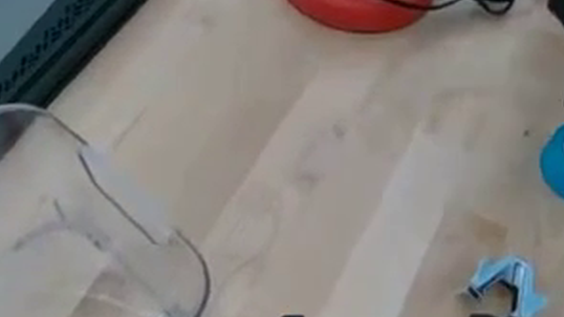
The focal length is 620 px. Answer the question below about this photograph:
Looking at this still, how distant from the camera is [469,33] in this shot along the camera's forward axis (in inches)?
22.00

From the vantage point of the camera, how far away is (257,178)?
46.2 cm

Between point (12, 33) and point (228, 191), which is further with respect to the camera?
point (12, 33)

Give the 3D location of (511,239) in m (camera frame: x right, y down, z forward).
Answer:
(0.169, 0.059, 0.440)

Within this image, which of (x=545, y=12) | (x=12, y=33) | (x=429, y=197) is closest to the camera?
(x=429, y=197)

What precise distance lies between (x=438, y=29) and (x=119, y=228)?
32.6 centimetres

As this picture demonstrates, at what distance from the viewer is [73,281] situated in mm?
410

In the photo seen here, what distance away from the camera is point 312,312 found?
404 mm

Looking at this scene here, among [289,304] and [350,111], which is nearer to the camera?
[289,304]

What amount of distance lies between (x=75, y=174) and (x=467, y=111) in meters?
0.31

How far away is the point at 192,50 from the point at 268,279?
0.709 ft

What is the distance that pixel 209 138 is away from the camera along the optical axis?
0.48 meters

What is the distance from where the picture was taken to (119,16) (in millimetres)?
540

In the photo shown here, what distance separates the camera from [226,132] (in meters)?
0.48

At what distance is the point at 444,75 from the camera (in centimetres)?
52.9

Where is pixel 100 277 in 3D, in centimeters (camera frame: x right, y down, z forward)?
(-12.0, 8.0, 41.2)

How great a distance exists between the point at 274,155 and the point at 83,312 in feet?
0.58
